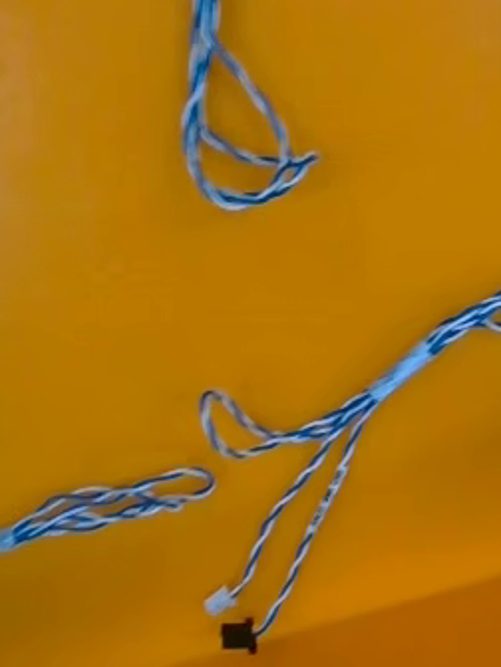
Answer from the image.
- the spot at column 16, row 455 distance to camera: 22 centimeters
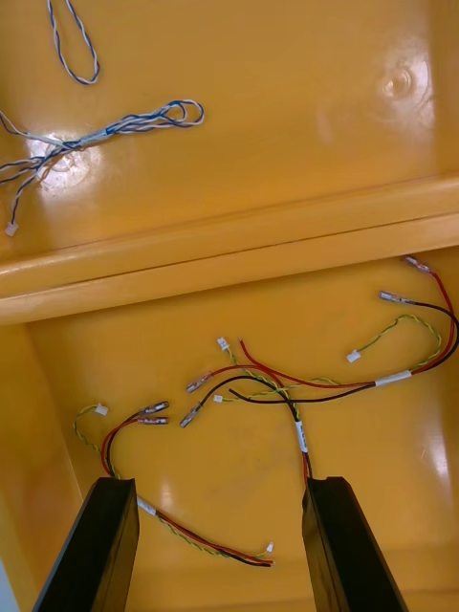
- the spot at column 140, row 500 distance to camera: 29 centimeters
